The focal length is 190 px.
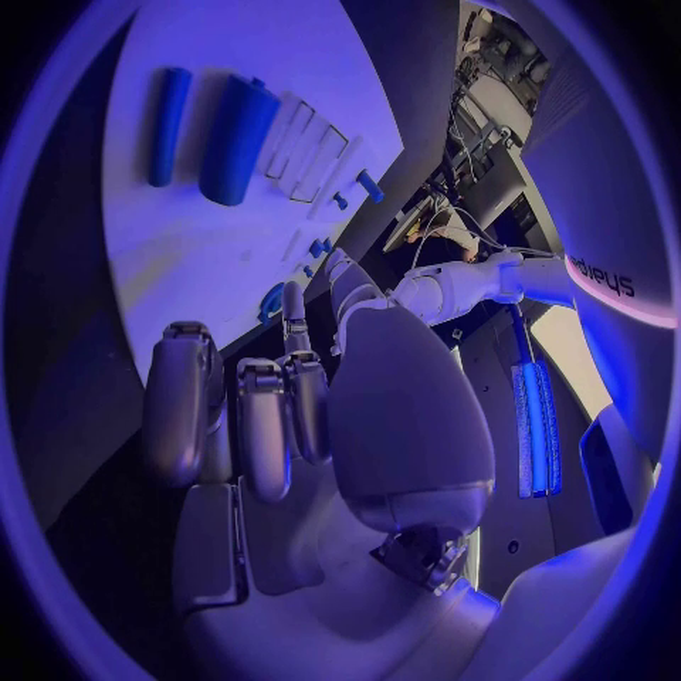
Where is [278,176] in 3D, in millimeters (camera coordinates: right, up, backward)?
(-47, 109, -134)

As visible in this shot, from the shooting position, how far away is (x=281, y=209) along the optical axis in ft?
0.619

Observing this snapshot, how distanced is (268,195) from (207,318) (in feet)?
0.491

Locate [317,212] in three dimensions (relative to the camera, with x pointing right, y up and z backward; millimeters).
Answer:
(-25, 141, -241)

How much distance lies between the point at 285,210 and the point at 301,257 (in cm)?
12.5

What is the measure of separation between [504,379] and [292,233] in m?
2.574

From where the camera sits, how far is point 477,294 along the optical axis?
1.241 ft

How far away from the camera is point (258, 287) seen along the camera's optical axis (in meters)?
0.282

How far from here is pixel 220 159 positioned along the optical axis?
0.076m

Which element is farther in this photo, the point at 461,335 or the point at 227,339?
the point at 461,335

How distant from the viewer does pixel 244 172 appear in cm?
8.8

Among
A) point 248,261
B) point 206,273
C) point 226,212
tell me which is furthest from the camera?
point 248,261

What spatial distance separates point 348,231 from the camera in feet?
1.423

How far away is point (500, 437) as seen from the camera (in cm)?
140.7

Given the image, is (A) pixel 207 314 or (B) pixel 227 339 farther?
(B) pixel 227 339

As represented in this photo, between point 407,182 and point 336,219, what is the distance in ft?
1.061

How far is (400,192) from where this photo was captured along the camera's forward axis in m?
0.487
